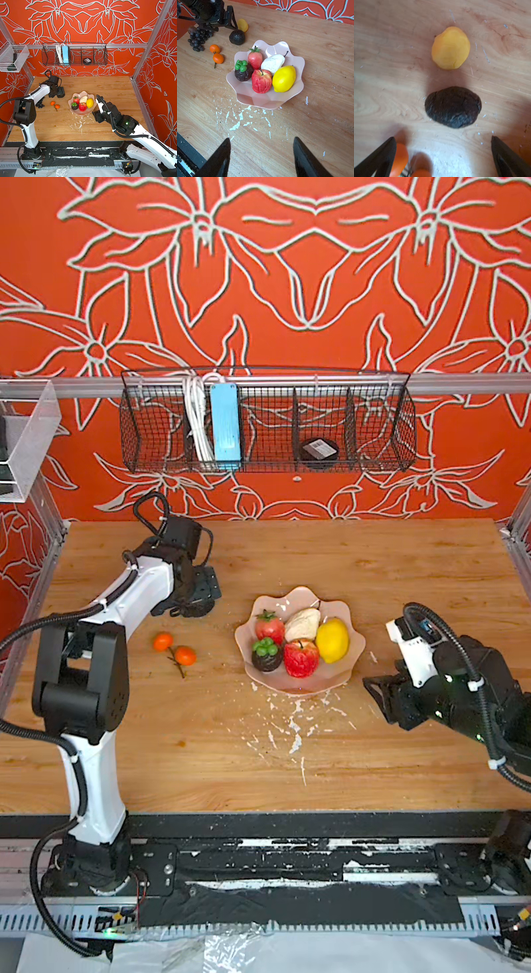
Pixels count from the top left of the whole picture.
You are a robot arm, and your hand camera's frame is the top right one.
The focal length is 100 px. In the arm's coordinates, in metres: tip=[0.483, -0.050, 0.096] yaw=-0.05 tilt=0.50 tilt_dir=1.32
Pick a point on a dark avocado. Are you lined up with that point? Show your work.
Dark avocado: pixel (453, 107)
Going straight down, the gripper lands at: (439, 126)
Error right in the picture ≈ 0.017 m
Error up in the picture ≈ 0.025 m
Picture right, in the arm's axes = (cos(yaw), sin(yaw)) = (cos(-0.05), sin(-0.05)) = (0.999, -0.050)
Picture up, in the arm's axes = (-sin(yaw), cos(yaw)) = (0.050, 0.999)
Move = error right * picture right + error up * picture up = 0.017 * (0.999, -0.050) + 0.025 * (0.050, 0.999) = (0.018, 0.024) m
New position = tip + move = (0.483, -0.050) + (0.018, 0.024) = (0.501, -0.026) m
Length of the move = sqrt(0.018^2 + 0.024^2) = 0.030 m
Lined up (within 0.02 m)? 0.030 >= 0.02, so no
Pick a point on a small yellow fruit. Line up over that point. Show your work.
Small yellow fruit: pixel (450, 48)
Going straight down, the gripper lands at: (439, 126)
Error right in the picture ≈ 0.014 m
Error up in the picture ≈ 0.095 m
Picture right, in the arm's axes = (cos(yaw), sin(yaw)) = (cos(-0.05), sin(-0.05)) = (0.999, -0.050)
Picture up, in the arm's axes = (-sin(yaw), cos(yaw)) = (0.050, 0.999)
Move = error right * picture right + error up * picture up = 0.014 * (0.999, -0.050) + 0.095 * (0.050, 0.999) = (0.019, 0.094) m
New position = tip + move = (0.483, -0.050) + (0.019, 0.094) = (0.502, 0.044) m
Length of the move = sqrt(0.019^2 + 0.094^2) = 0.096 m
Lined up already (within 0.02 m)? 0.096 >= 0.02, so no
